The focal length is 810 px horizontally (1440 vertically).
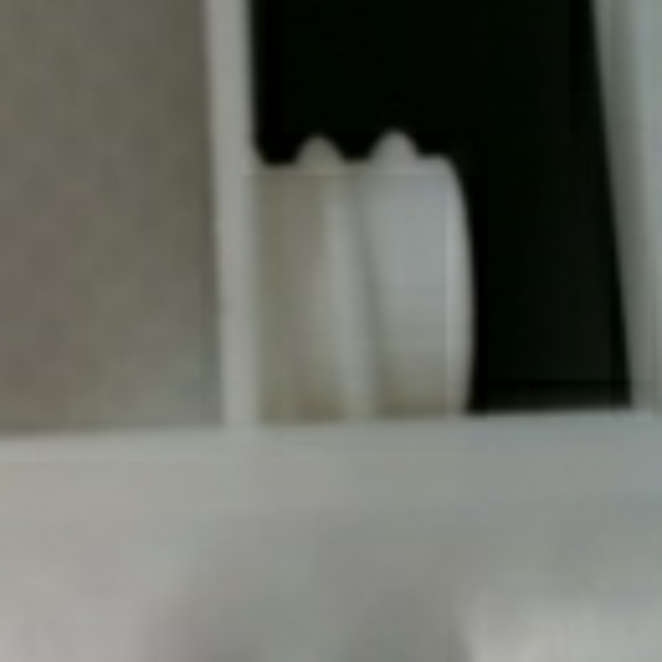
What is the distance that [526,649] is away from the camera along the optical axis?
75 mm

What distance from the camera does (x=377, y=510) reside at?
0.235 ft

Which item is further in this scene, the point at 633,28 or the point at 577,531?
the point at 633,28

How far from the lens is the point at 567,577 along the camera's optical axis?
7.4 cm

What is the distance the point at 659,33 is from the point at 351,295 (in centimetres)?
6.5

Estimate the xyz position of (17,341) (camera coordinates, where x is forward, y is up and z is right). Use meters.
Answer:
(0.125, -0.001, -0.050)

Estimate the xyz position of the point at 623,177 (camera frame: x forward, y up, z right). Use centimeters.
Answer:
(12.9, 1.3, 4.4)

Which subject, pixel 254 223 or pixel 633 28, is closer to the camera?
pixel 254 223

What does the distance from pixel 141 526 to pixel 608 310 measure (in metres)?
0.093

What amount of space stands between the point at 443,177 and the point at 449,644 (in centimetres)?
3.2

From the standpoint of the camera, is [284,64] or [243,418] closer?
[243,418]

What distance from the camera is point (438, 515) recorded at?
0.237 feet

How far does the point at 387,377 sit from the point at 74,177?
6.5 centimetres

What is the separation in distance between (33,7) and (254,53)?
0.033 meters

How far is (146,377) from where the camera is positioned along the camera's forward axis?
129 mm

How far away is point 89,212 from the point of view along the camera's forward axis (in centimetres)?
12.4

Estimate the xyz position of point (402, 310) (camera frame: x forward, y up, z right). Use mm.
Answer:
(80, 1, 7)

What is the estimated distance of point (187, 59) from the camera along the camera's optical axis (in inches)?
4.80

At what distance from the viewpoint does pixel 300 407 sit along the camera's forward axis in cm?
7.7

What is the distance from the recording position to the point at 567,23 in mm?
129
